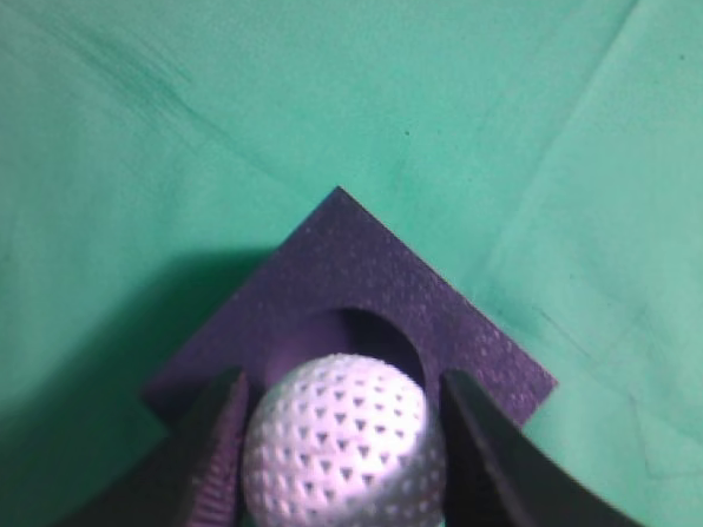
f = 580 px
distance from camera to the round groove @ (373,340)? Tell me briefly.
The camera is 16.6 cm from the round groove @ (373,340).
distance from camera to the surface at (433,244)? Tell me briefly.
The camera is 24.7 cm from the surface at (433,244).
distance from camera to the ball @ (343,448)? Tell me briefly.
The camera is 9.5 cm from the ball @ (343,448).
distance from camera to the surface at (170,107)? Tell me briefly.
The camera is 26.7 cm from the surface at (170,107).
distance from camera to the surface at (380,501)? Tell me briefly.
The camera is 9.3 cm from the surface at (380,501).
